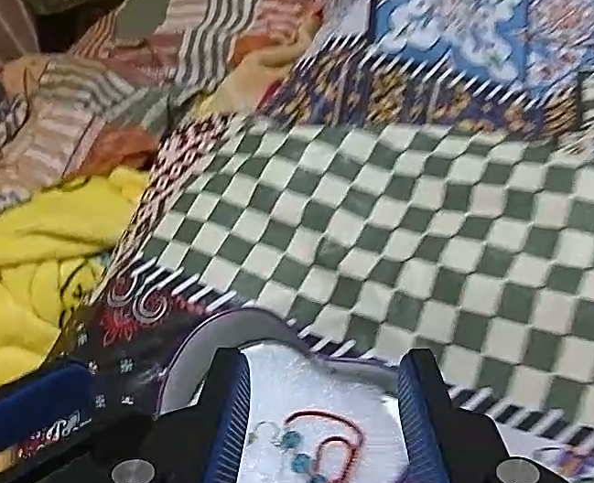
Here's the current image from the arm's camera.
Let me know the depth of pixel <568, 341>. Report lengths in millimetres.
About 184 mm.

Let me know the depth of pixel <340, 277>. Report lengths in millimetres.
About 246 mm.

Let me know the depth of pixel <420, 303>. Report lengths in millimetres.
About 224 mm.

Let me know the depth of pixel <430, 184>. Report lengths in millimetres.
About 253 mm.

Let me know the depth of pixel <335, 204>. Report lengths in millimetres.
About 262 mm.

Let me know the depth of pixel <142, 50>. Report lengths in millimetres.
About 867 mm.

